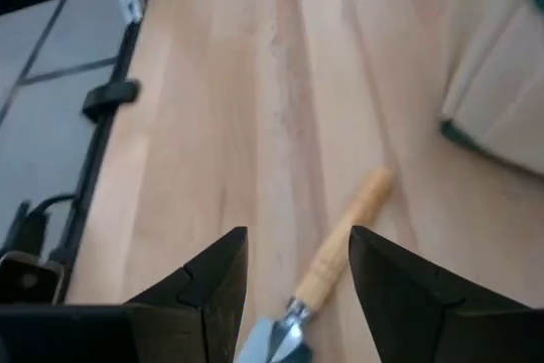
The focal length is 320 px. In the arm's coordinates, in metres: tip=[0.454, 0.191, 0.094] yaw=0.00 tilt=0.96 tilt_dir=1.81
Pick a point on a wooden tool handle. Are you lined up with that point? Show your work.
Wooden tool handle: pixel (329, 260)
Going straight down, the gripper lands at: (334, 297)
Gap right in the picture: about 0.001 m
Gap up in the picture: about 0.017 m
Picture right, in the arm's axes = (cos(yaw), sin(yaw)) = (cos(0.00), sin(0.00)) = (1.000, 0.000)
Picture up, in the arm's axes = (-sin(yaw), cos(yaw)) = (0.000, 1.000)
Move = gap right * picture right + gap up * picture up = 0.001 * (1.000, 0.000) + 0.017 * (0.000, 1.000) = (0.001, 0.017) m
New position = tip + move = (0.454, 0.191) + (0.001, 0.017) = (0.455, 0.208) m
Distance to move = sqrt(0.001^2 + 0.017^2) = 0.017 m
Lined up (within 0.02 m)? 0.017 < 0.02, so yes
